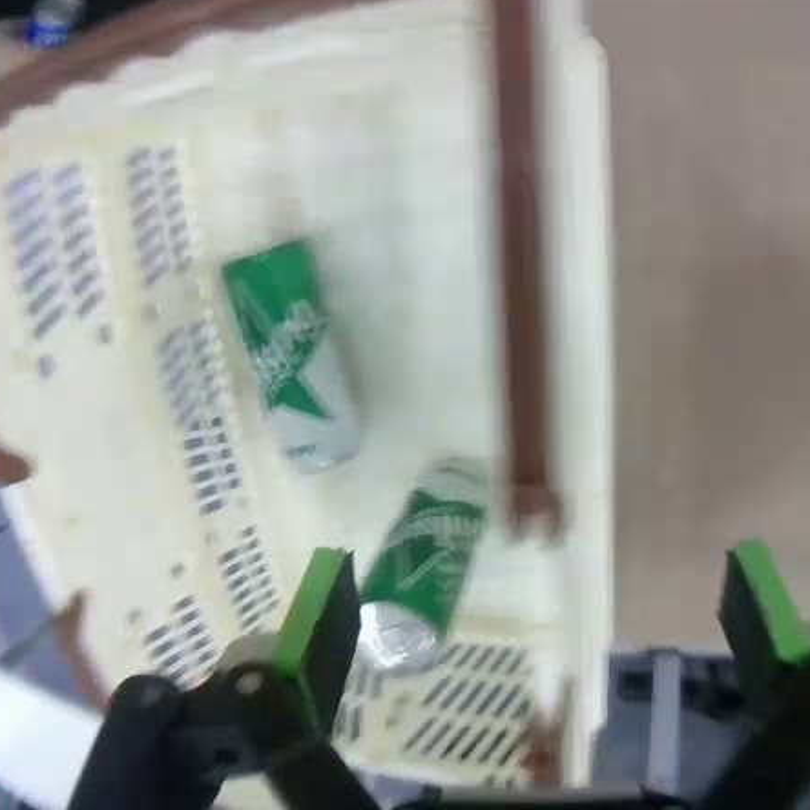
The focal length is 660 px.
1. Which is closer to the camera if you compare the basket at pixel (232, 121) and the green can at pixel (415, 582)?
green can
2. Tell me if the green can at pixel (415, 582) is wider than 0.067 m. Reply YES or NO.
NO
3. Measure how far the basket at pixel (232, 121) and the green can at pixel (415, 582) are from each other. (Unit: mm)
279
